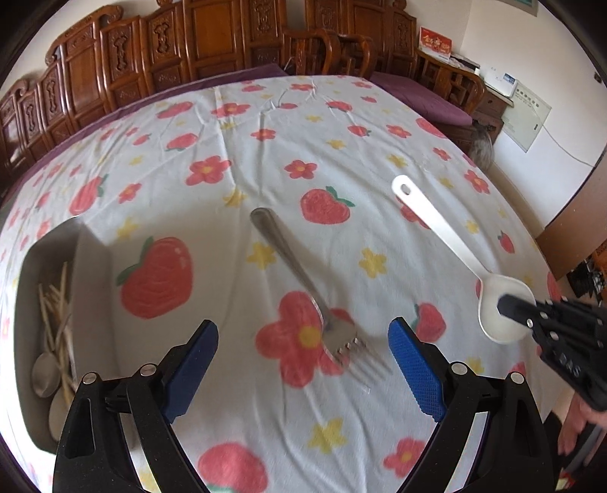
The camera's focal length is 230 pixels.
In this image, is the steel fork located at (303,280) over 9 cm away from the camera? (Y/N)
Y.

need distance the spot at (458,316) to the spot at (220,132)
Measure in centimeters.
Roughly 36.9 cm.

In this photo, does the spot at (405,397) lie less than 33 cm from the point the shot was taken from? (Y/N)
Y.

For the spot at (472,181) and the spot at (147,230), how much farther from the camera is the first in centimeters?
Roughly 8.2 cm.

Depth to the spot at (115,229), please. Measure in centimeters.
Roughly 19.6 cm.

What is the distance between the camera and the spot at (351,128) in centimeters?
Roughly 31.3 cm.

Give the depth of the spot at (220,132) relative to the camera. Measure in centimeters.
Roughly 28.9 cm.

